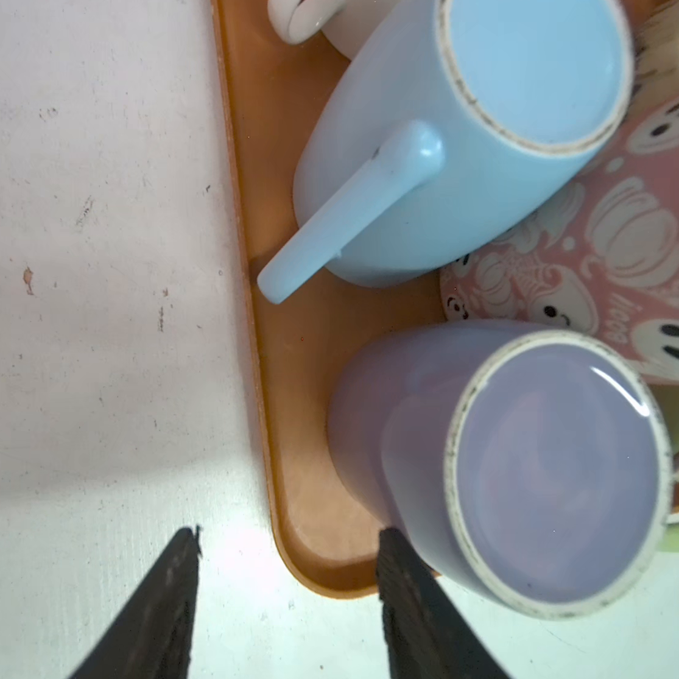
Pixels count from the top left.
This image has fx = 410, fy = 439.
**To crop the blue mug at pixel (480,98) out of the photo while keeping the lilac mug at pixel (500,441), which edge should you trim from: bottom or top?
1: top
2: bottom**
1

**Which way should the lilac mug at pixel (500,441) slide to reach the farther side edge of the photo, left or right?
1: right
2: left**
2

